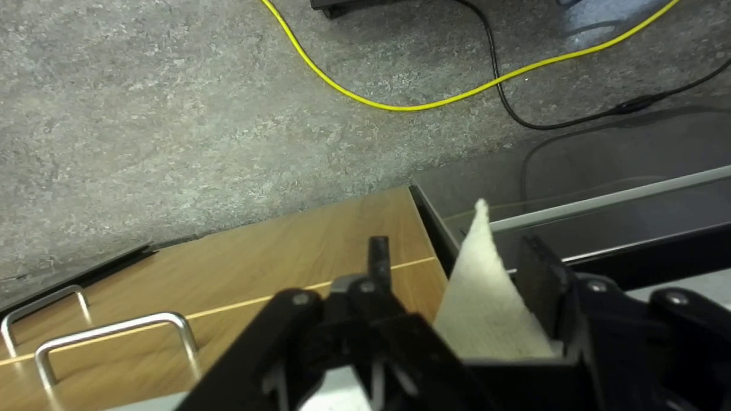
Q: Compute the depth of the towel at (491, 306) in camera coordinates.
A: It's roughly 0.140 metres from the lens.
Q: What's the range from the camera to pixel (101, 85)?
A: Roughly 1.071 metres from the viewpoint.
Q: From where the camera sits, does pixel (696, 155) lie nearer than pixel (359, 108)?
A: yes
Q: Which of pixel (684, 282) and pixel (241, 80) is at the front, depth-wise?
A: The closer one is pixel (684, 282).
Q: Report the depth value at pixel (452, 90).
A: That's 1.012 metres.
